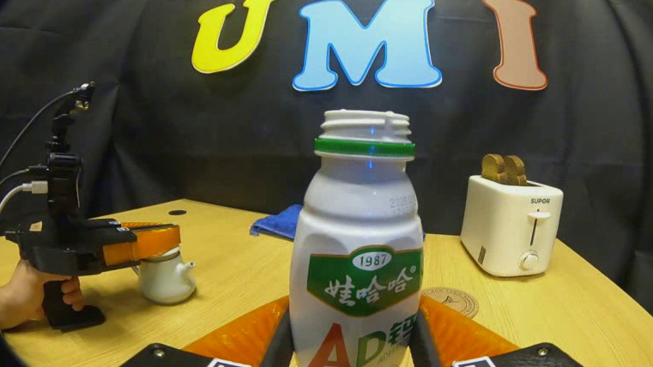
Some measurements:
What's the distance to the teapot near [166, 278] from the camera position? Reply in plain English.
The camera is separated from the teapot near [166, 278] by 27.0 centimetres.
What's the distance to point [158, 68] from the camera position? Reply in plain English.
The camera is separated from point [158, 68] by 76.1 centimetres.
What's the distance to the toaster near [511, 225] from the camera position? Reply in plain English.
The camera is separated from the toaster near [511, 225] by 31.0 centimetres.
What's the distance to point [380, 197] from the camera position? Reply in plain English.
The camera is separated from point [380, 197] by 8.5 centimetres.
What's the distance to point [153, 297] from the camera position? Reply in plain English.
The camera is separated from point [153, 297] by 26.2 centimetres.
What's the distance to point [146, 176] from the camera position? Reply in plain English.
The camera is separated from point [146, 176] by 79.6 centimetres.
